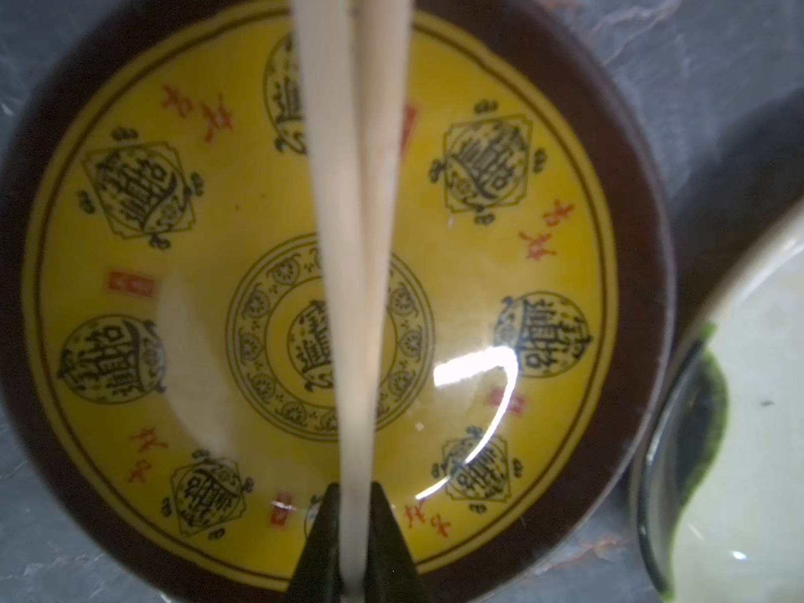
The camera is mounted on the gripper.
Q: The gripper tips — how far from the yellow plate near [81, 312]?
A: Measured at the fingertips, my distance to the yellow plate near [81, 312] is 8 centimetres.
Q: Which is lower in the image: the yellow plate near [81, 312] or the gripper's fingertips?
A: The gripper's fingertips are lower in the image.
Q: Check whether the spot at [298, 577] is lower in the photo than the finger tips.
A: Yes.
